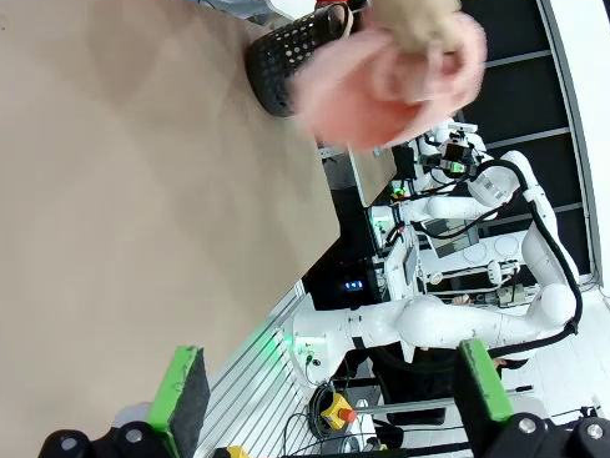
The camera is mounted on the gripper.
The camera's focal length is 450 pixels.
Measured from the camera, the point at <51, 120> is 17 in away.
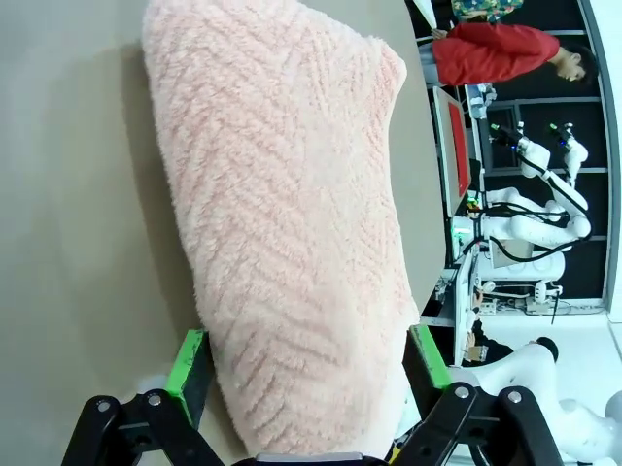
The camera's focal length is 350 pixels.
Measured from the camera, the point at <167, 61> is 5 in away.
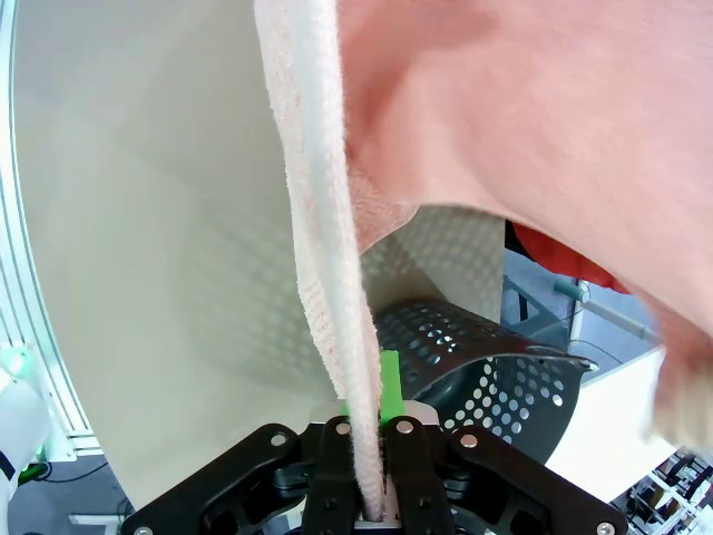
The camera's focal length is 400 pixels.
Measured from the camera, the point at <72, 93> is 13 in away.
